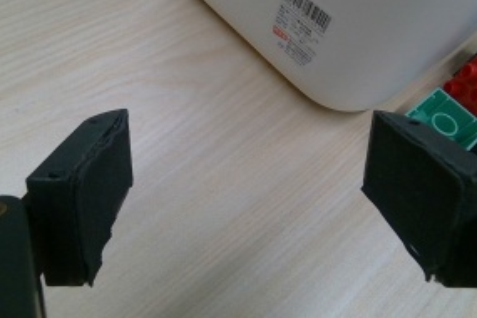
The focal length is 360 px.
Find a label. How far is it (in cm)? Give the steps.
Location: (302, 22)
Endpoints: (278, 11), (319, 43)
Apparent size = sqrt((319 - 278)**2 + (43 - 11)**2) = 52 px
Physical size ~ 2.5 cm
Depth = focal length * physical size / apparent size = 360 * 2.5 / 52 = 17.3 cm
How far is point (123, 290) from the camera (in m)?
0.146
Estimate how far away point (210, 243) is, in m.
0.159
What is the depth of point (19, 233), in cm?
6.0
